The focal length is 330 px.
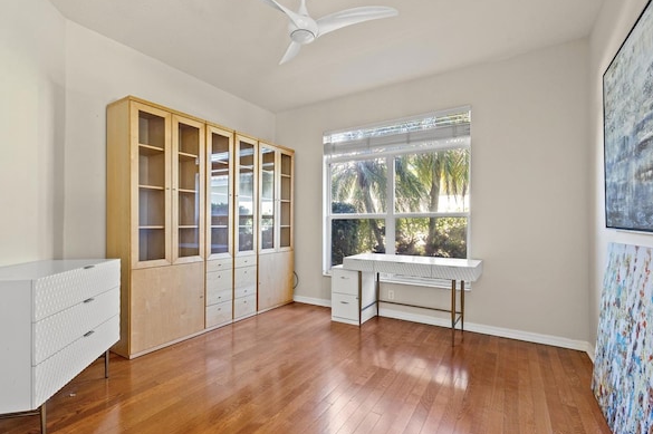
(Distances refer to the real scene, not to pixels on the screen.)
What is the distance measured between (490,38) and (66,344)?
405 centimetres

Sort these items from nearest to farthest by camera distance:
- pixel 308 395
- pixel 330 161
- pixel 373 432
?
1. pixel 373 432
2. pixel 308 395
3. pixel 330 161

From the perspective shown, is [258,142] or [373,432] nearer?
[373,432]

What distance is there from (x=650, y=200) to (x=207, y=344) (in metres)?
3.46

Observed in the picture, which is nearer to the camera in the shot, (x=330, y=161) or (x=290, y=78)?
(x=290, y=78)

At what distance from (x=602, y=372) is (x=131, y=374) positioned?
11.0ft

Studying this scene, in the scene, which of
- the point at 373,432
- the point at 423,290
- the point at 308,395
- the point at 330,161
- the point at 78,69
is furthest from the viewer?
the point at 330,161

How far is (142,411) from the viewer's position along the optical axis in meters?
2.06

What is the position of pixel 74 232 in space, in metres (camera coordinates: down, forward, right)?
(0.14, 2.91, -2.22)

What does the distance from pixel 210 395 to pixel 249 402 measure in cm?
30

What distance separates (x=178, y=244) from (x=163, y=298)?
0.52 metres

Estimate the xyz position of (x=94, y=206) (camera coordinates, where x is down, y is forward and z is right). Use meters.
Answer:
(-0.09, 3.02, -2.12)

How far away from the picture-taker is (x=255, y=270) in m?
4.15

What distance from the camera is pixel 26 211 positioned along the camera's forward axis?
2436mm

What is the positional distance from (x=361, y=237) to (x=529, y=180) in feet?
6.79

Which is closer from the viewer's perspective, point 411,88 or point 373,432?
point 373,432

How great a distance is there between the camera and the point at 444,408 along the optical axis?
207cm

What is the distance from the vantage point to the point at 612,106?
217 centimetres

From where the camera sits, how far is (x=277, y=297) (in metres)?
4.51

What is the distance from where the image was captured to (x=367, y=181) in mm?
4396

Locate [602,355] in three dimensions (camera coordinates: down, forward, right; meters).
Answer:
(0.91, 2.11, 1.81)

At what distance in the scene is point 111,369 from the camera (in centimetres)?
264

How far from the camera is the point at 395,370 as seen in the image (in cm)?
260
